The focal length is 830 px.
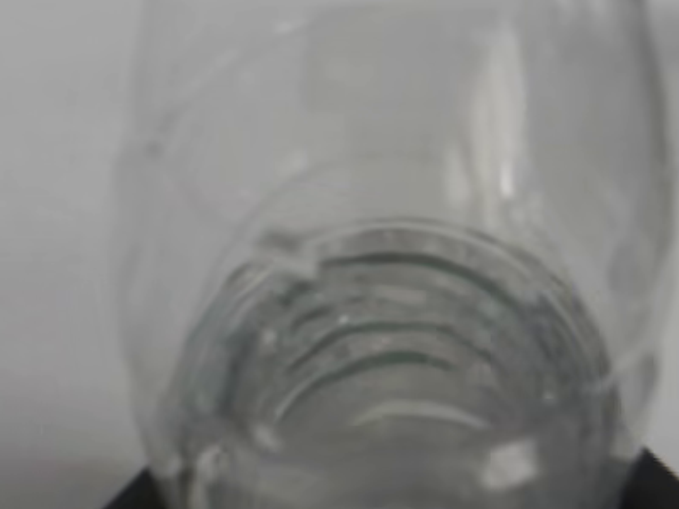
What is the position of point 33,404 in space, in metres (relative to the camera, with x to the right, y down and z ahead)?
(-0.072, 0.035, 0.204)

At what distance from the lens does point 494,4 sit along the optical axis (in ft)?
1.15

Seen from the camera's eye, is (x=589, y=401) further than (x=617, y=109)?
No

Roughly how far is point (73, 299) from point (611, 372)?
14.1 centimetres

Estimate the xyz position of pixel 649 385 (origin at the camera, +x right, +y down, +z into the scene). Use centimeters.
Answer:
(7.4, 3.1, 19.7)

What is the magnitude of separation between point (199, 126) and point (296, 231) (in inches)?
2.70

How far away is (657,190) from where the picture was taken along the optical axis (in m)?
0.25

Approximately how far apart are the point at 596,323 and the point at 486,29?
0.540ft

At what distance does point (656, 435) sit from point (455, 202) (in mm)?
98

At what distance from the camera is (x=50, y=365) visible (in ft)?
0.70

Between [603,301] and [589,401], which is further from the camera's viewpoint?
[603,301]

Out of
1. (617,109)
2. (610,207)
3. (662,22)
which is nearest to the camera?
(610,207)

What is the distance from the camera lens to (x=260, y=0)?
1.175 feet

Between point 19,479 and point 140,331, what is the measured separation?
0.05 metres

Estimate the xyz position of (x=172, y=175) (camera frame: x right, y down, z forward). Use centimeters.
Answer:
(-5.4, -2.6, 27.3)

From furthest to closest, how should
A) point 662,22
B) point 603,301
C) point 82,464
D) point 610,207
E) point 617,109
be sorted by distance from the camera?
point 662,22, point 617,109, point 610,207, point 603,301, point 82,464

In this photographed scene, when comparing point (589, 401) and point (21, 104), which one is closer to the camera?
point (589, 401)

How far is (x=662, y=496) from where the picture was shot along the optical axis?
0.302ft

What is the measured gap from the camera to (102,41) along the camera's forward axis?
0.33 metres

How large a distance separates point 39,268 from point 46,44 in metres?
0.13

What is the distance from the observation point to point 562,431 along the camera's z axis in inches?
7.29

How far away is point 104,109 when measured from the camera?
0.30 meters

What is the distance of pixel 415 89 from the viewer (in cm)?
30.8
